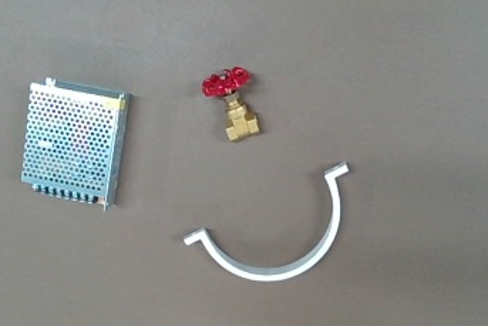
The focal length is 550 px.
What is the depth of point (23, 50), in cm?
61.9
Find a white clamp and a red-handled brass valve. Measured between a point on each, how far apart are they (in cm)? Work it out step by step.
White clamp: pixel (293, 269), depth ≈ 62.0 cm
Red-handled brass valve: pixel (224, 84), depth ≈ 56.4 cm
Difference across the image ≈ 21.0 cm
Depth difference = 62.0 - 56.4 = 5.6 cm
Straight-line distance = √(difference across the image² + depth difference²) = √(21.0² + 5.6²) = 21.7 cm
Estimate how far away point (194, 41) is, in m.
0.601
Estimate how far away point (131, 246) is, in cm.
65.5
